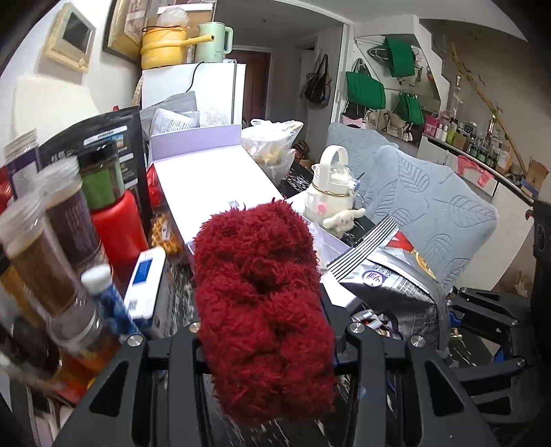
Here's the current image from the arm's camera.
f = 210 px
the white Cinnamoroll kettle at (332, 192)/the dark red fuzzy scrunchie at (261, 309) closer to camera	the dark red fuzzy scrunchie
depth to the surface at (147, 273)	9 inches
measured depth of the dark marbled table at (179, 279)	13 inches
